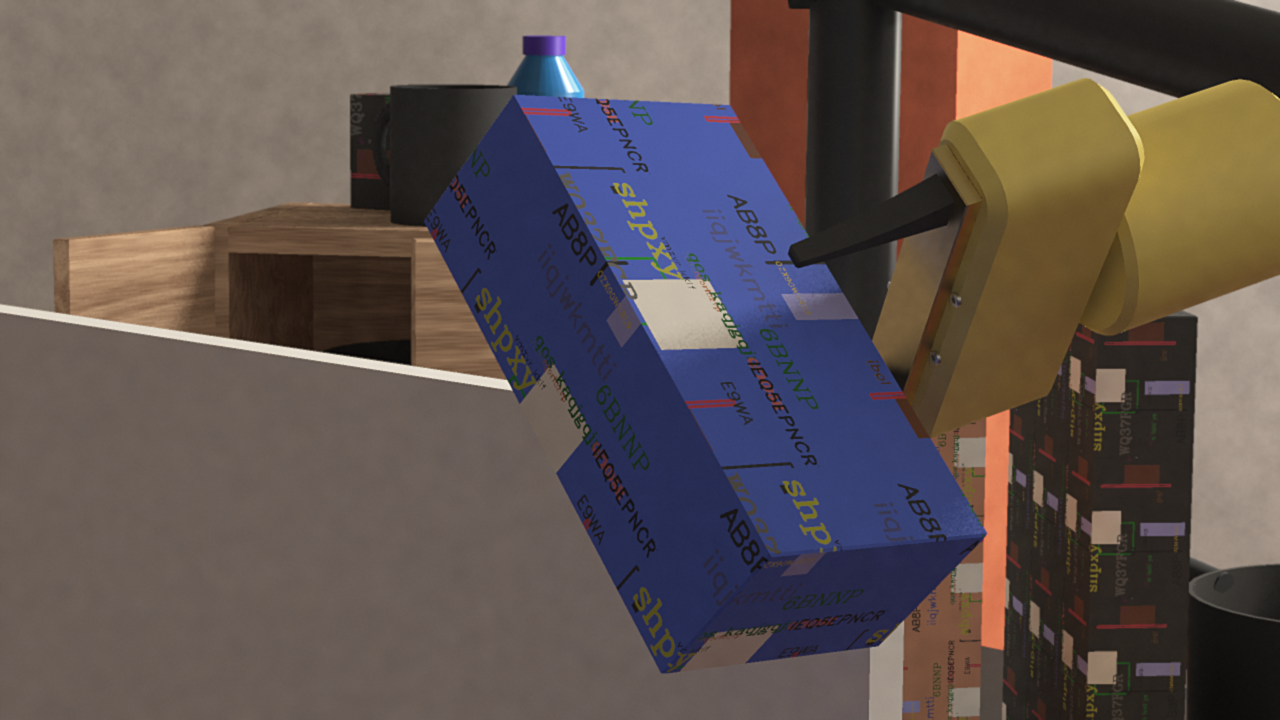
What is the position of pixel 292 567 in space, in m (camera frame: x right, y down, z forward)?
(-0.162, 0.097, 1.363)

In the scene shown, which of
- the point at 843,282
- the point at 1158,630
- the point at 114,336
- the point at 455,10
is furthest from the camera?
the point at 455,10

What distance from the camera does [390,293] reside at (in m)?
2.146

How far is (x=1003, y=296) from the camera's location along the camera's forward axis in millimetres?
939

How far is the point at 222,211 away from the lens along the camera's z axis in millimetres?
5160

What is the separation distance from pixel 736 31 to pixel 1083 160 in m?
2.255

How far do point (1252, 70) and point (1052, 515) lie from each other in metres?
0.717

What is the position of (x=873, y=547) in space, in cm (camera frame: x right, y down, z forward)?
(6.9, 5.6, 87.0)

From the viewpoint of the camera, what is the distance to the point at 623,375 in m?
0.887

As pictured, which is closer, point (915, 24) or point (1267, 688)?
point (1267, 688)

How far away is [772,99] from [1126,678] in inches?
59.53

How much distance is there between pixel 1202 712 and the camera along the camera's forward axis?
1.805 meters

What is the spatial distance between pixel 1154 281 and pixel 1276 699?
85.6cm

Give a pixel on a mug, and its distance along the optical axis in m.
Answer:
(430, 140), 1.948 m

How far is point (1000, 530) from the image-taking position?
3.060 meters

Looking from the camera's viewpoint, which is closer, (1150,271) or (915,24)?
(1150,271)

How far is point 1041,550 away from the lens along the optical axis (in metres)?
1.783

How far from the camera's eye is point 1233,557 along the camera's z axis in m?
5.041
